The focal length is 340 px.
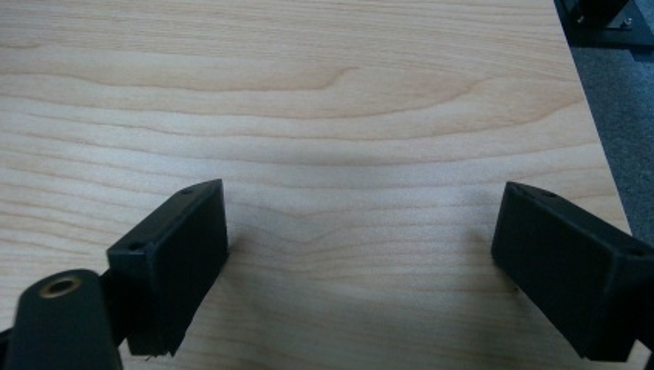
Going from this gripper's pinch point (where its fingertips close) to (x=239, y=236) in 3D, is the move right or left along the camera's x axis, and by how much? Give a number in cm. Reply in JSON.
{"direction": "left", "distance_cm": 3.5}

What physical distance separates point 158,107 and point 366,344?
0.110 m

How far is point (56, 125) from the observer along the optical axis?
0.123m

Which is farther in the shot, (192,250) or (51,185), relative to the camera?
(51,185)

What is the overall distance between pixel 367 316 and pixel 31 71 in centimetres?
16.2

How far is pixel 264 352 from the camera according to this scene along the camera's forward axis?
0.288ft

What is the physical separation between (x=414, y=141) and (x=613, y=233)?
65mm

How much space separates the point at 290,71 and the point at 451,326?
0.106m

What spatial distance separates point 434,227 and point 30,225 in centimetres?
12.7

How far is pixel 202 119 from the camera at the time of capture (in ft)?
0.405

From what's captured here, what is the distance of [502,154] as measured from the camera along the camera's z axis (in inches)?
4.55

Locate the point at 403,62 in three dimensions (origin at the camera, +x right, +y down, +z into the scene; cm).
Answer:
(3.2, -5.0, 13.6)

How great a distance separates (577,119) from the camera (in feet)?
0.403

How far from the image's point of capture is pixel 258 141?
11.9 cm

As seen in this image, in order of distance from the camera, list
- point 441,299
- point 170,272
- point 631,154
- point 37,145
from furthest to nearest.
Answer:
1. point 631,154
2. point 37,145
3. point 441,299
4. point 170,272

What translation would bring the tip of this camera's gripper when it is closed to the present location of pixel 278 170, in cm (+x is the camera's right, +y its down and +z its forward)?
(-2.5, -1.3, 0.1)

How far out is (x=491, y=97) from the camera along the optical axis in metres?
0.127

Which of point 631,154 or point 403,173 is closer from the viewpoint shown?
point 403,173

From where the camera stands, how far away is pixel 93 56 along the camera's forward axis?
0.459 ft

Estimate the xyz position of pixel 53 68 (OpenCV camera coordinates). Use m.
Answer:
(-0.112, -0.048, 0.137)

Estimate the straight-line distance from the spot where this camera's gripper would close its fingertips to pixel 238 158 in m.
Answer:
0.043

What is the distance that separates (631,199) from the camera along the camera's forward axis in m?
0.758

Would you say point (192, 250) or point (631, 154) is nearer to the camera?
point (192, 250)

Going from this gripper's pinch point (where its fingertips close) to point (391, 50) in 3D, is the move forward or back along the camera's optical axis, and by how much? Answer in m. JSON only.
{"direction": "forward", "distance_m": 0.027}

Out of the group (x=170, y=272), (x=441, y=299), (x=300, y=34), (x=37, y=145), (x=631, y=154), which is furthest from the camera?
(x=631, y=154)

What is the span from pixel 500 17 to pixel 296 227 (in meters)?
0.133

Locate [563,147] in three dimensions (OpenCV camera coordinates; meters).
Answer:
(0.084, -0.014, 0.117)
